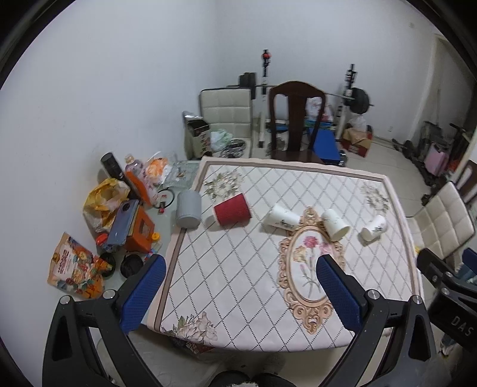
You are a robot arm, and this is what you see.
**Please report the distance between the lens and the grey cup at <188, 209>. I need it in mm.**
Around 551 mm.

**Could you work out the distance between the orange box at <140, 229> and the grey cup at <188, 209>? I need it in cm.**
16.8 cm

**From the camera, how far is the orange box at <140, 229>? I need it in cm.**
Estimated at 50.0 cm.

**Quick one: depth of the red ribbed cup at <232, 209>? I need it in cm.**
Somewhere near 54.7 cm.

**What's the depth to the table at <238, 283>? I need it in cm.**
Its depth is about 47.4 cm.

